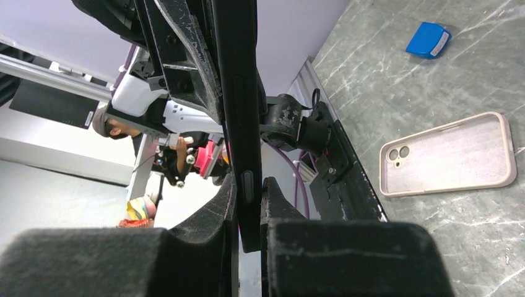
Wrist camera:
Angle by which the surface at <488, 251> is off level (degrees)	0
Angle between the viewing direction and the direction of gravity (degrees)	69
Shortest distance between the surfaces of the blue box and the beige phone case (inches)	3.9
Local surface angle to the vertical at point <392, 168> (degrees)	87
